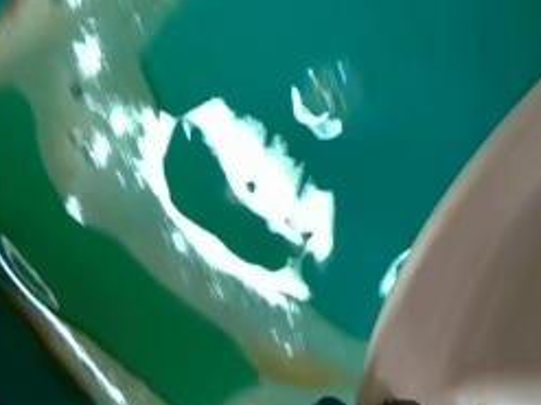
In camera coordinates, the point at <167, 93> has a depth of 102 millimetres.
The segment joining the point at <112, 163> and the point at <167, 93> has a length of 16 millimetres.
Taking depth into account, the point at <20, 397> and the point at <167, 340> are 29 millimetres apart.
